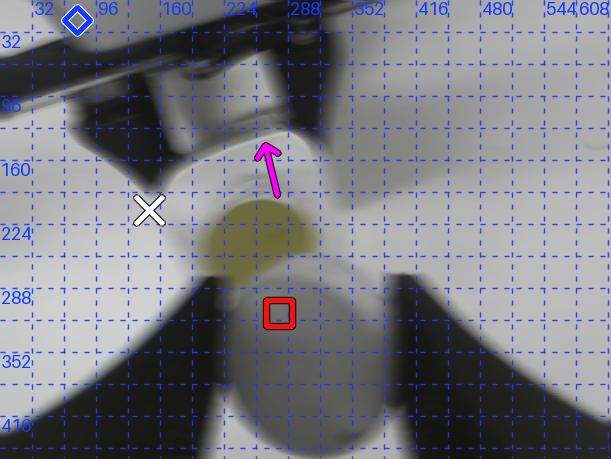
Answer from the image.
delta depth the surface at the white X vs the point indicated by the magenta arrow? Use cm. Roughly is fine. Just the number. 10
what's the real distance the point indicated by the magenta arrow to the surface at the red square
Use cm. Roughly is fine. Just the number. 8
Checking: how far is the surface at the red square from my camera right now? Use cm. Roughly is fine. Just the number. 10
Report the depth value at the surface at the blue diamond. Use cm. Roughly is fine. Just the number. 10
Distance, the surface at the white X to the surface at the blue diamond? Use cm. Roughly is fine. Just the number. 18
